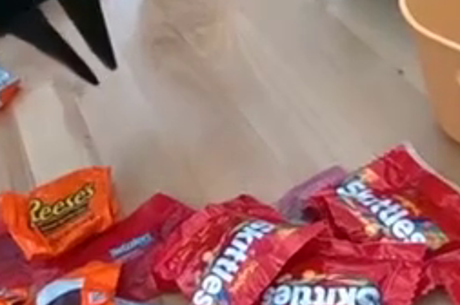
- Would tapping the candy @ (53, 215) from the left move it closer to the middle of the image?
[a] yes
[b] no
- a
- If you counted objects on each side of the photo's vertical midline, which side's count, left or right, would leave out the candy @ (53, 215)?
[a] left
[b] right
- b
